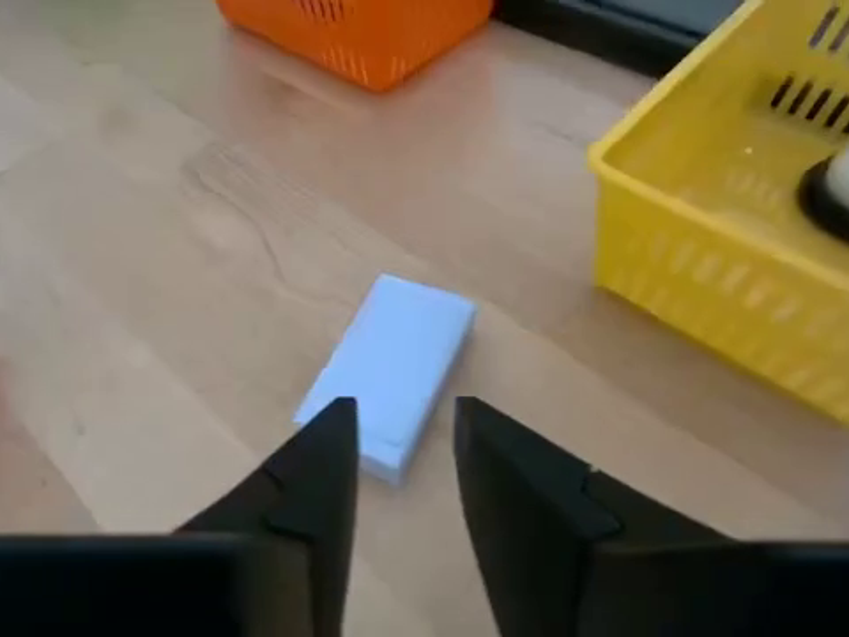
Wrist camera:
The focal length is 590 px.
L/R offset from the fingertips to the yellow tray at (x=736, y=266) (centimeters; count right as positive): 8.9
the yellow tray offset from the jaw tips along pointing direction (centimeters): 5.2
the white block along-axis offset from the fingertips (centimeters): 6.4
